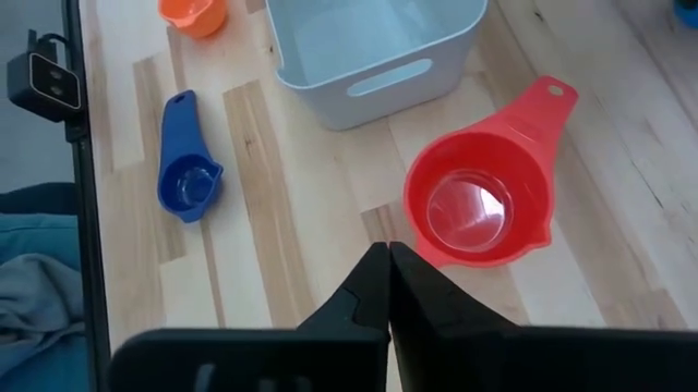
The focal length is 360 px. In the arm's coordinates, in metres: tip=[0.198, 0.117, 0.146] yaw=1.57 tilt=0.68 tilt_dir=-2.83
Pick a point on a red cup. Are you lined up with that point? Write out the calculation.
Red cup: pixel (478, 186)
Spot straight below the gripper: (421, 283)
Gap right in the image ≈ 0.044 m
Gap up in the image ≈ 0.067 m
Image right, in the arm's axes = (cos(yaw), sin(yaw)) = (cos(1.57), sin(1.57)) = (0.001, 1.000)
Image up, in the arm's axes = (-sin(yaw), cos(yaw)) = (-1.000, 0.001)
Move = gap right × image right + gap up × image up = 0.044 × (0.001, 1.000) + 0.067 × (-1.000, 0.001) = (-0.067, 0.044) m
New position = tip + move = (0.198, 0.117) + (-0.067, 0.044) = (0.131, 0.161) m
Distance to move = √((-0.067)² + 0.044²) = 0.080 m
Lined up (within 0.02 m)? 0.080 ≥ 0.02, so no
